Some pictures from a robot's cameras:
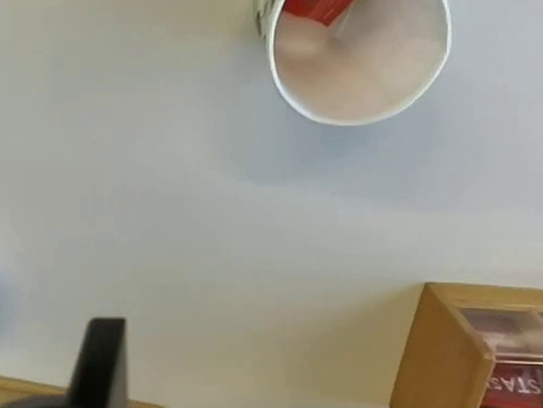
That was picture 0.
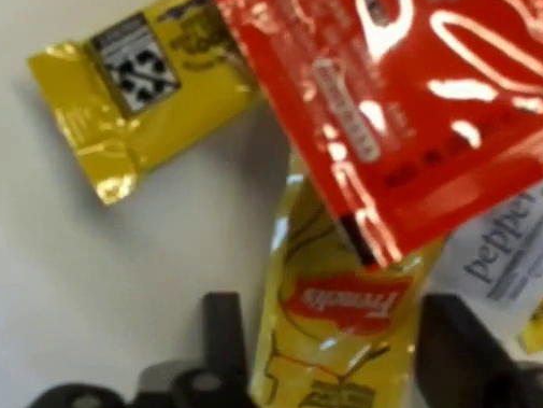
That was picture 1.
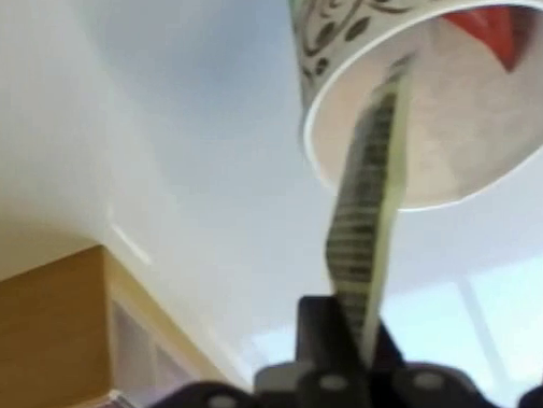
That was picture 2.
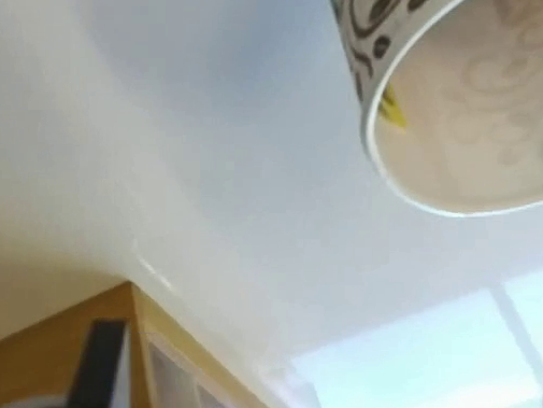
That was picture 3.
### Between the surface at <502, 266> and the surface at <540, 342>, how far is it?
11.0 cm.

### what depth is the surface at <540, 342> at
54.9 cm.

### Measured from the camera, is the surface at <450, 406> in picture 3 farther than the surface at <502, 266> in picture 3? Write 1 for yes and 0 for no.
1

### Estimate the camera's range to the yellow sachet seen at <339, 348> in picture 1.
16.3 cm.

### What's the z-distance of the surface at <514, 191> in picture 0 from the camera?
55.9 cm.

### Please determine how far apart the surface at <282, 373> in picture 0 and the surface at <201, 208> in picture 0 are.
14.7 cm.

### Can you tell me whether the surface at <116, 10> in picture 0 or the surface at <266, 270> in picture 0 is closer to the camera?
The surface at <116, 10> in picture 0.

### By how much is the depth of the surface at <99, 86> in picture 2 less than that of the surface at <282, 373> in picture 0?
22.4 cm.

